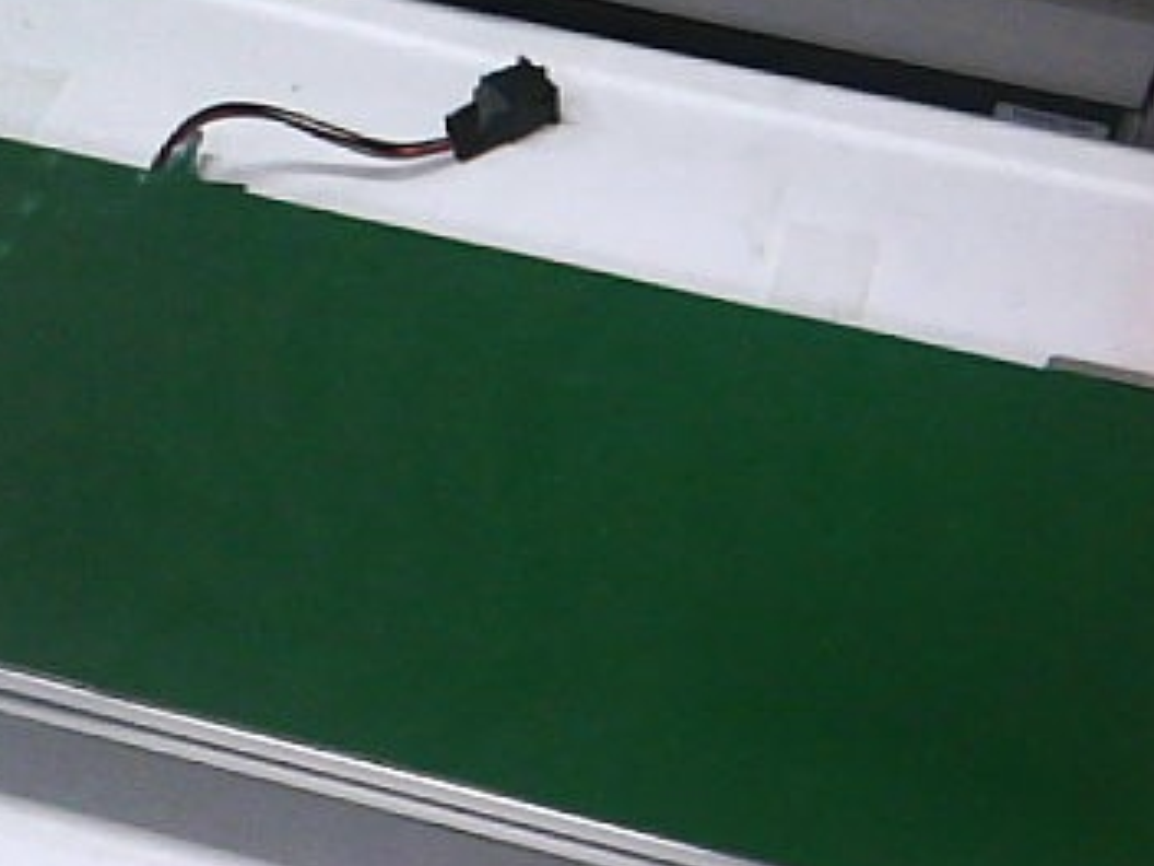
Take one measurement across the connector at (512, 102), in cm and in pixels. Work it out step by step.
Physical size ≈ 3.9 cm
Opposite edges: (448, 131), (553, 85)
Size in the image = √((553 - 448)² + (131 - 85)²) = 115 px
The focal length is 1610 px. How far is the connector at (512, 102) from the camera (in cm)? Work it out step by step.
Depth = focal length × physical size / size in the image = 1610 × 3.9 / 115 = 54.6 cm
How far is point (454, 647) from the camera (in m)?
0.352
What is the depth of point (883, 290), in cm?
51.2
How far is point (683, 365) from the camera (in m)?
0.397
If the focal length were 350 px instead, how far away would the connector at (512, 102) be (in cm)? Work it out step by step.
Depth = focal length × physical size / size in the image = 350 × 3.9 / 115 = 11.9 cm
